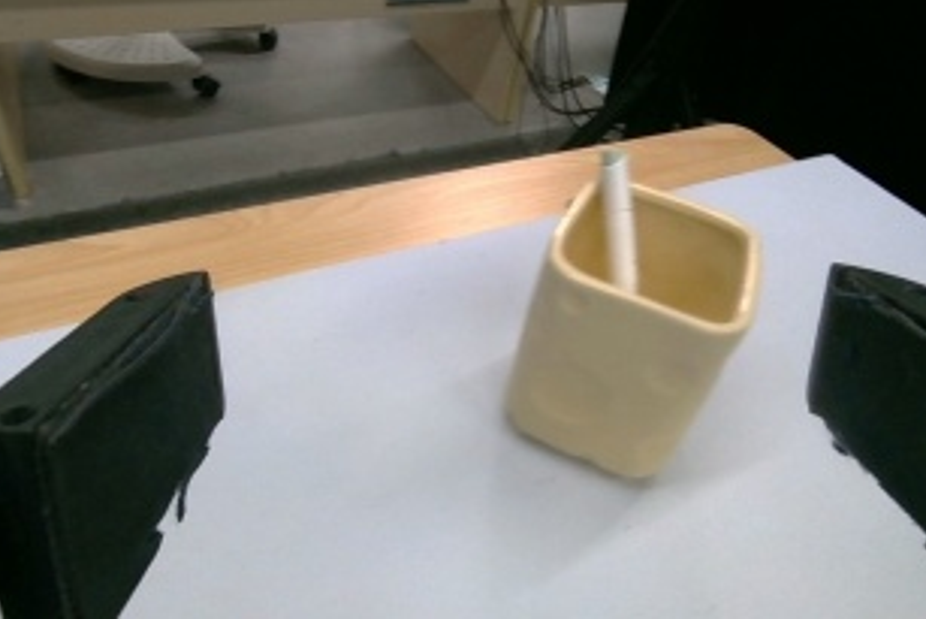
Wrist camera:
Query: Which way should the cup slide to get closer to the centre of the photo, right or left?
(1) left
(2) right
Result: (1)
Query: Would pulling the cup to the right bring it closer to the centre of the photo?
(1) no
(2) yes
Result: (1)
